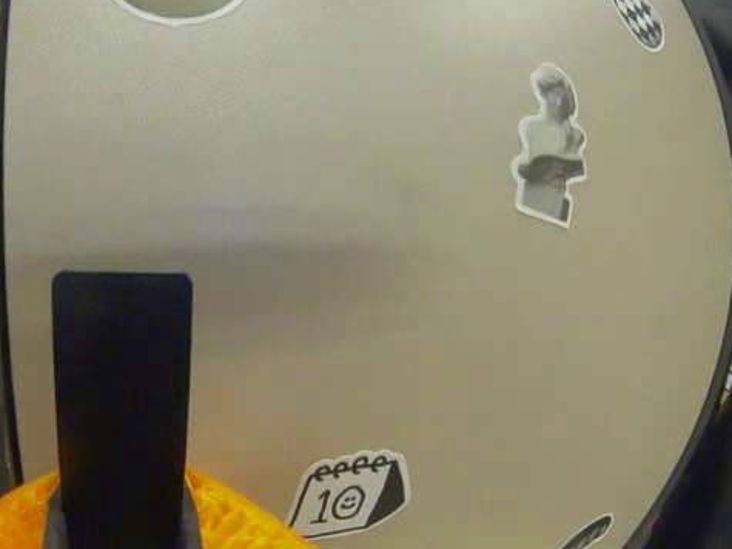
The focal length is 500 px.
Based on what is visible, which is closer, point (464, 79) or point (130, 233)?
point (130, 233)

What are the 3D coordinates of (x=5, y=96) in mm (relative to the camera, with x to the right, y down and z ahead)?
(-96, -61, 108)

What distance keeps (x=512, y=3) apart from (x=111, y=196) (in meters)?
0.17

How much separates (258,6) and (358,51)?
0.110ft

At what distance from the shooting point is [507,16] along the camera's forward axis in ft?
0.54

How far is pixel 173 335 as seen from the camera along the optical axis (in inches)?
4.05

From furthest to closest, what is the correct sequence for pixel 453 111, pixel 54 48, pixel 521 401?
pixel 521 401, pixel 453 111, pixel 54 48

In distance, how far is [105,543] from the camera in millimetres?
100

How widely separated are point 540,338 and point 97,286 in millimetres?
154

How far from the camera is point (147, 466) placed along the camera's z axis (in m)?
0.10

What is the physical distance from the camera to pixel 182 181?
5.12 inches

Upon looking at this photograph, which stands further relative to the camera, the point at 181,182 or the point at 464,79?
the point at 464,79

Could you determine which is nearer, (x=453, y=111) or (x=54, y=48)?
(x=54, y=48)

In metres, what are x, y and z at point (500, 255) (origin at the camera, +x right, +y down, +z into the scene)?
(0.047, -0.007, 0.170)

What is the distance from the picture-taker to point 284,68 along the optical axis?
13.5 centimetres

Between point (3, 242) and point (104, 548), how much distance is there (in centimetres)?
10.3

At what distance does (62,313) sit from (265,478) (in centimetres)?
9.5

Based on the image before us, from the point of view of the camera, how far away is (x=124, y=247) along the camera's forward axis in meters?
0.12

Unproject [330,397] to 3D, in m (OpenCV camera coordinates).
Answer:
(-0.009, 0.043, 0.155)

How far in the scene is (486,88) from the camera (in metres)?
0.16

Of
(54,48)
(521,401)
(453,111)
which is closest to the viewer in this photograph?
(54,48)

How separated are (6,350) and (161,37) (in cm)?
11.7

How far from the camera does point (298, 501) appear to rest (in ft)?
0.51
